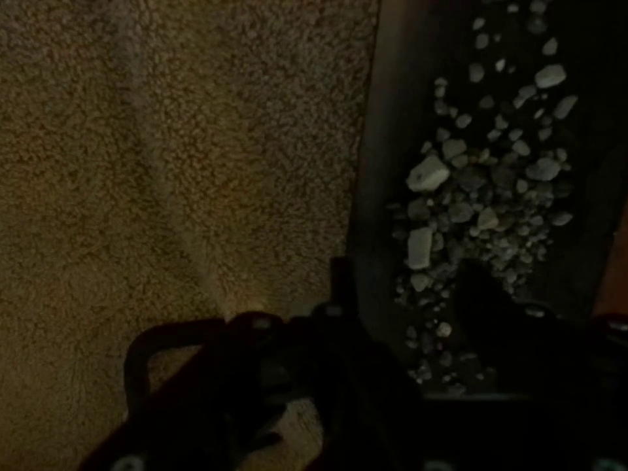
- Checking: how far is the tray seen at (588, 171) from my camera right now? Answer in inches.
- ~7.0 in.
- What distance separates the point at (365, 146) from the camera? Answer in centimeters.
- ~17.9 cm.
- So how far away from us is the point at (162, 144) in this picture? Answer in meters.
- ~0.189 m.
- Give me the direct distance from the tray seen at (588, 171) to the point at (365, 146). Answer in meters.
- ~0.084 m.
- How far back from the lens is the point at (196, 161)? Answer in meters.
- ~0.189 m.
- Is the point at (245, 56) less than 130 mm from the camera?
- Nope.
